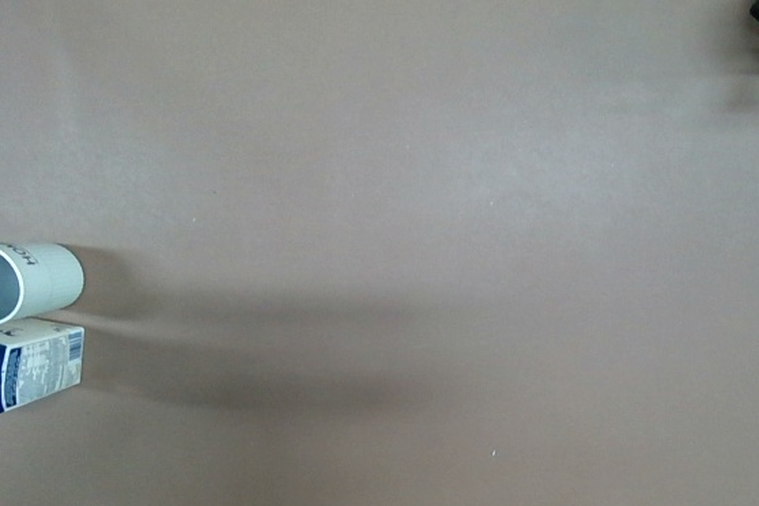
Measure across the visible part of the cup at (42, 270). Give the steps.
Actual size ~ 7.7 cm
Edge pixels: (42, 244), (42, 313)
Apparent size = 313 - 244 = 69 px
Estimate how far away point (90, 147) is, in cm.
58.5
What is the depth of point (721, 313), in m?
0.598
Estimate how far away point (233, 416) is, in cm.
64.1
